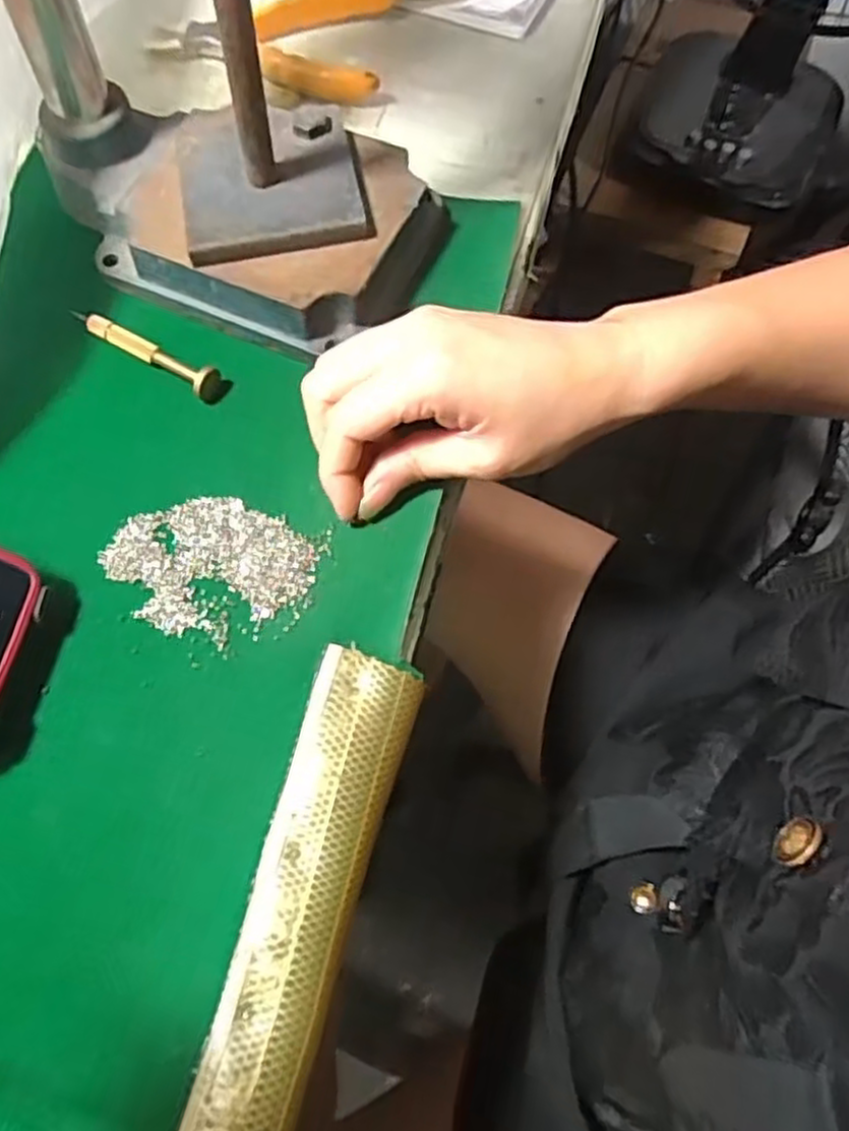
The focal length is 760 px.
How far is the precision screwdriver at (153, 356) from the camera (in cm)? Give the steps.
Edge pixels: (75, 313), (221, 399)
Real size parallel to the image plane ≈ 8.0 cm
Size in pixels = √((221 - 75)² + (399 - 313)²) = 169 px
Distance = focal length · real size / size in pixels = 760 · 8.0 / 169 = 36.0 cm
